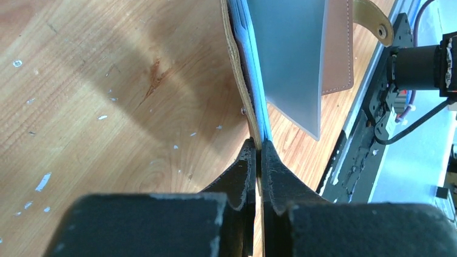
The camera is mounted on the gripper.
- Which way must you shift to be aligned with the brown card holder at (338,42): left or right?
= right
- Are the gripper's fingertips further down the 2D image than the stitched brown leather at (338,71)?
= Yes
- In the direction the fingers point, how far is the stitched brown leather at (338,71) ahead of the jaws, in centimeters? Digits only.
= 6
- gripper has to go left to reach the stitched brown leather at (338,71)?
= No
